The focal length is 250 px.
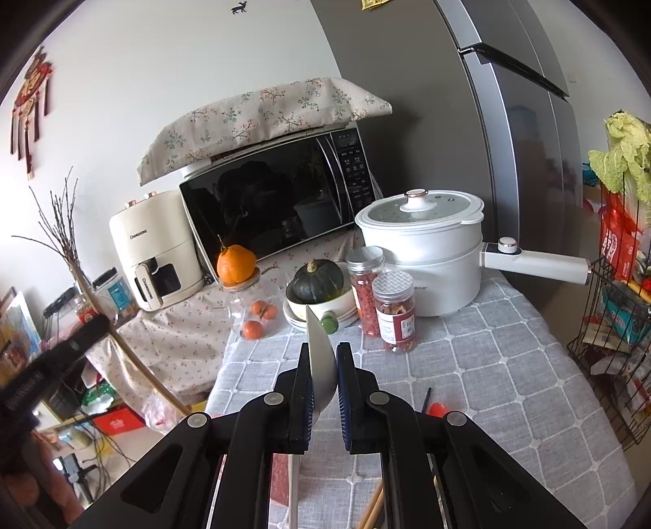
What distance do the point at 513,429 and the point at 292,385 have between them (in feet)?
0.942

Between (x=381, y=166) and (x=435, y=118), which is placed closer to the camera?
(x=435, y=118)

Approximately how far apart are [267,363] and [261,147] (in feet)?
1.473

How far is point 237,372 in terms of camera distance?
423 millimetres

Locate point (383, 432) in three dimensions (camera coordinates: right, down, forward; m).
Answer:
(0.017, 0.045, 0.067)

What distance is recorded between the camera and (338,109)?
0.471 m

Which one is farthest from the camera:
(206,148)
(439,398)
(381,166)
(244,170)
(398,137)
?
(381,166)

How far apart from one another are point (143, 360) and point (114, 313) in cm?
16.1

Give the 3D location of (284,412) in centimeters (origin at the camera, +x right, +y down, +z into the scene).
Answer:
(-1.4, 4.2, 7.5)

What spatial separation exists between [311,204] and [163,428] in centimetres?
72.3

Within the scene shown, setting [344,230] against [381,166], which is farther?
[381,166]

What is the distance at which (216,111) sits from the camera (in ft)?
1.296

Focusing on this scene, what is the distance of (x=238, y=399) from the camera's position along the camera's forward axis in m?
0.367

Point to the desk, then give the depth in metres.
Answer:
[468,366], 0.304 metres

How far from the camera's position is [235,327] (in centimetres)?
50.4

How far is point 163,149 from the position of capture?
0.367 m

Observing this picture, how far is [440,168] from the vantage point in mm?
567

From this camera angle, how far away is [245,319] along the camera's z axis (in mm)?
506

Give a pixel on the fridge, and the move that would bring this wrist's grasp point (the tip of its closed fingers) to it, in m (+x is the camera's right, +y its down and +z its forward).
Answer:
(509, 122), offset (0.365, -0.367, 0.191)

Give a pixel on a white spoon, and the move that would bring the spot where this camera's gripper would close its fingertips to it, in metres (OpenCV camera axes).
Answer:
(321, 358), offset (-0.004, -0.005, -0.023)
